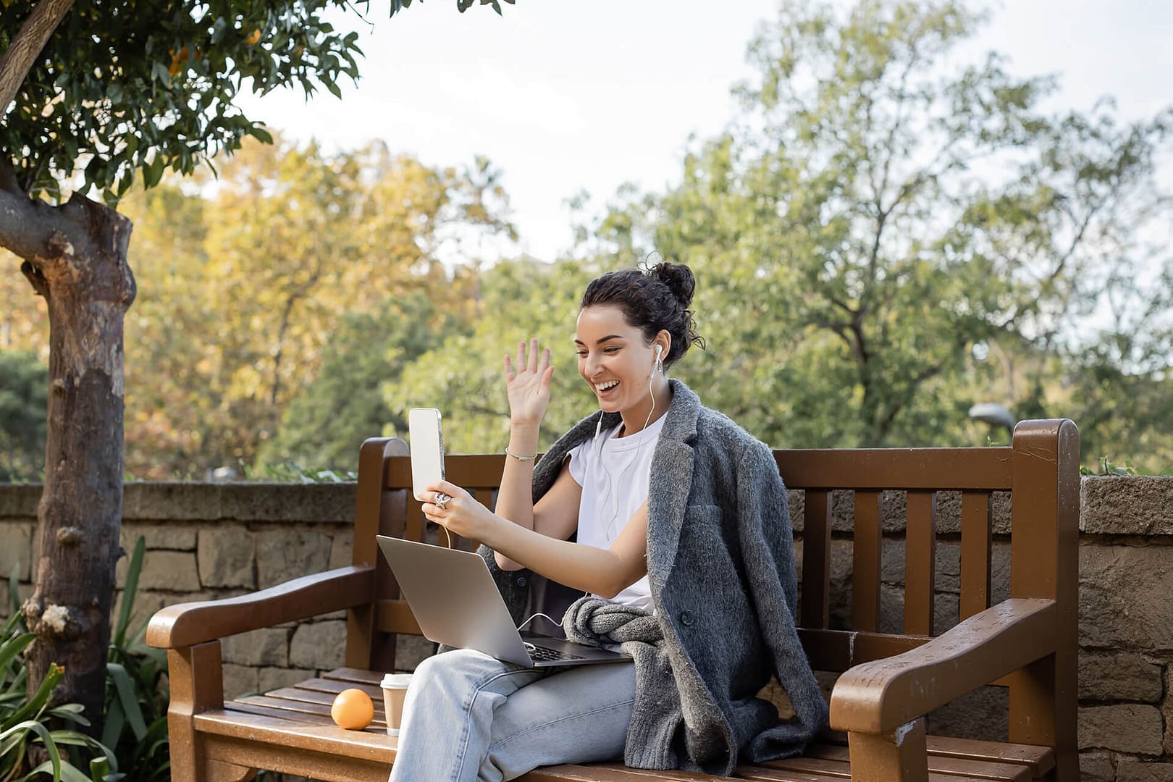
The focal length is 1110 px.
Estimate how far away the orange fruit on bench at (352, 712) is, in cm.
223.0
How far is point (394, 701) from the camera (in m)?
2.109
